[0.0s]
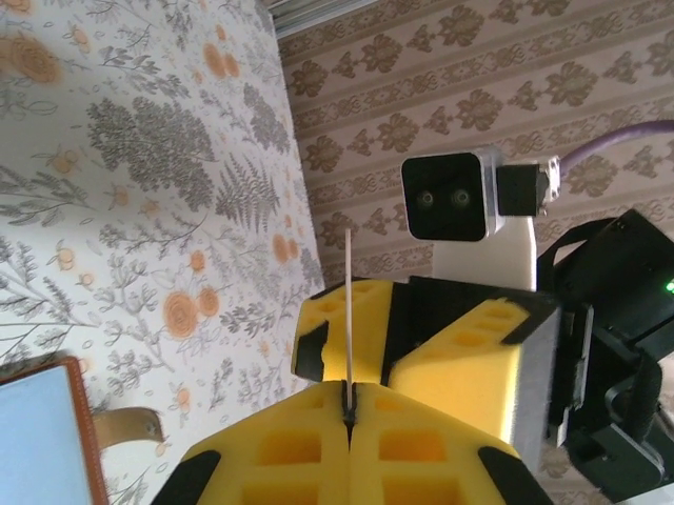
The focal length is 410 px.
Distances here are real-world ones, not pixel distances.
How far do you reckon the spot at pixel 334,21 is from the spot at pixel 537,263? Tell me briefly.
That's roughly 651 millimetres.
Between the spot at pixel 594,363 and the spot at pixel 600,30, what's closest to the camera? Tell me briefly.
The spot at pixel 594,363 is nearer the lens.
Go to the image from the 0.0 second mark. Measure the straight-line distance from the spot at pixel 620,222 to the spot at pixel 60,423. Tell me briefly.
Best guess: 321 millimetres.
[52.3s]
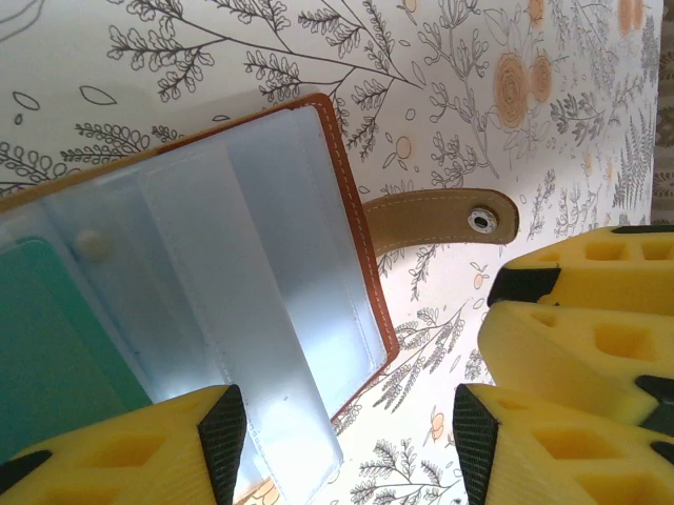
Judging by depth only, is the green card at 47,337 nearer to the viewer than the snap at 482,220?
yes
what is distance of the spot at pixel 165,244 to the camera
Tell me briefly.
The depth is 92 millimetres.
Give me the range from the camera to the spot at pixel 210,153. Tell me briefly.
I'd say 98 millimetres.
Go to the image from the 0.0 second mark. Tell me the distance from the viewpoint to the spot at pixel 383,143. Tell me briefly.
Depth: 705 millimetres.
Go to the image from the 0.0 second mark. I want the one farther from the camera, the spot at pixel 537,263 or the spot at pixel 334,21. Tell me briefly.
That's the spot at pixel 334,21.
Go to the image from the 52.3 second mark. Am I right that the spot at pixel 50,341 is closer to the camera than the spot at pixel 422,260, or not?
yes
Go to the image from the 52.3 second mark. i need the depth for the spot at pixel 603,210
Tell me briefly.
About 349 millimetres from the camera.
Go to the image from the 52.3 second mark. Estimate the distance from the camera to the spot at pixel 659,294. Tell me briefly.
About 99 millimetres from the camera.
